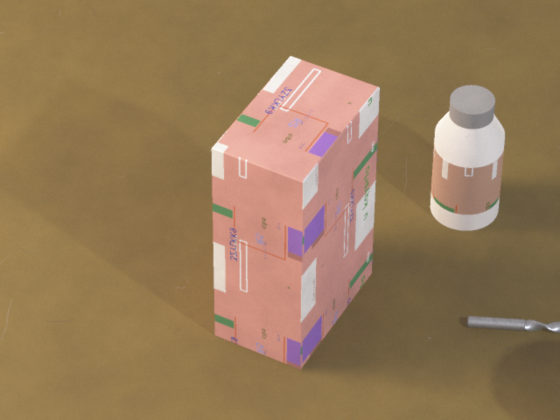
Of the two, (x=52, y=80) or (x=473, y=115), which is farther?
(x=52, y=80)

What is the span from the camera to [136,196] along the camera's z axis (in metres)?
1.71

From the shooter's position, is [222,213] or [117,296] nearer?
[222,213]

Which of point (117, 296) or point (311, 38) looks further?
point (311, 38)

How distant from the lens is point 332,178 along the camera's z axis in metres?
1.52

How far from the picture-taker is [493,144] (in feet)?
5.38

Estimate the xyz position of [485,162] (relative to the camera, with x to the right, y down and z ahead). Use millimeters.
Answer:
(137, -32, 1642)

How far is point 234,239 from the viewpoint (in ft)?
5.05

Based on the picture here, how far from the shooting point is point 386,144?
1747mm

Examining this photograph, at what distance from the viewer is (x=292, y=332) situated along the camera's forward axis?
5.140ft

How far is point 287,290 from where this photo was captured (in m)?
1.54

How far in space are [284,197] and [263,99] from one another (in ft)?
0.24

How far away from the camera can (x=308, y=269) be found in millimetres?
1535

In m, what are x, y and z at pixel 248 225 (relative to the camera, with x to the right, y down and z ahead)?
(-0.019, 0.009, 1.523)

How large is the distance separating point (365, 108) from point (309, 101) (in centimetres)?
3.5

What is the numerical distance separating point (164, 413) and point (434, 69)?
0.39 meters

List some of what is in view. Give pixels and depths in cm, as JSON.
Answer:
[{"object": "box", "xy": [294, 210], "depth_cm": 149.4}]

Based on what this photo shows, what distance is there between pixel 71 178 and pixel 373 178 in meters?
0.24
